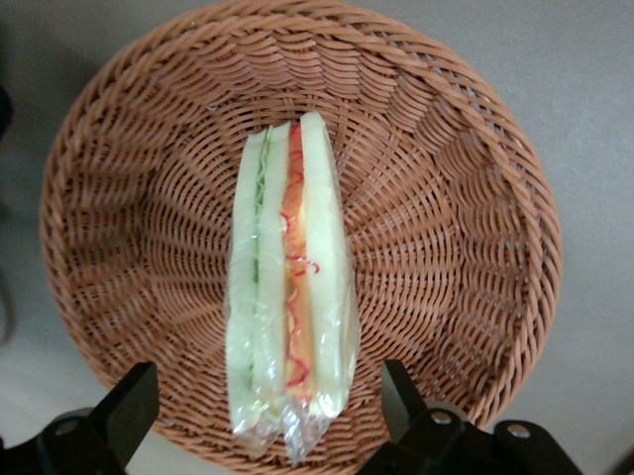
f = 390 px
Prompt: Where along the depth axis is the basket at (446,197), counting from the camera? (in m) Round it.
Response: 0.23 metres

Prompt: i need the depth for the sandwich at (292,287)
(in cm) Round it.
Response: 17 centimetres

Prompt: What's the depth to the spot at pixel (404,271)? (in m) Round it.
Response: 0.24 metres

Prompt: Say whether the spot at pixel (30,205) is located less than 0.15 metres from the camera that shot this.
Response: nope

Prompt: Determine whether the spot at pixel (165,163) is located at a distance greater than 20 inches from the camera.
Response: nope

